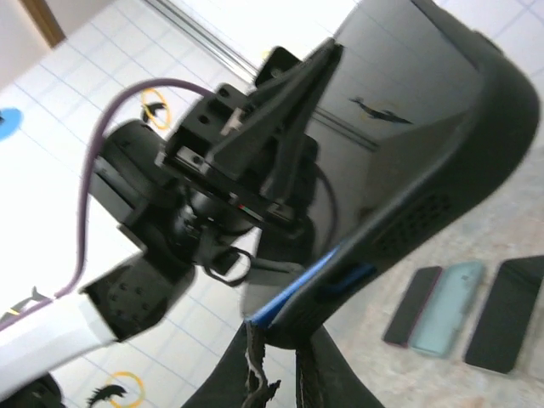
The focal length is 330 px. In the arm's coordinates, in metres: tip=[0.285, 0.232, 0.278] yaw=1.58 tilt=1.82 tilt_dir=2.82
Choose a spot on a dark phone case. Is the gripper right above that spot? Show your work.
Dark phone case: pixel (441, 195)
Spot straight below the gripper: below the picture
Offset right in the picture ≈ 0.043 m
Offset up in the picture ≈ -0.049 m, ignoring height (the point only appears above the landing spot because of the viewpoint)
Picture right, in the arm's axes = (cos(yaw), sin(yaw)) = (cos(1.58), sin(1.58)) = (-0.009, 1.000)
Picture up, in the arm's axes = (-sin(yaw), cos(yaw)) = (-1.000, -0.009)
Move = offset right × picture right + offset up × picture up = 0.043 × (-0.009, 1.000) + (-0.049) × (-1.000, -0.009) = (0.049, 0.043) m
Target = tip + move = (0.285, 0.232) + (0.049, 0.043) = (0.334, 0.275) m
Distance to move = √(0.049² + 0.043²) = 0.065 m
Lined up (within 0.02 m)? 0.065 ≥ 0.02, so no
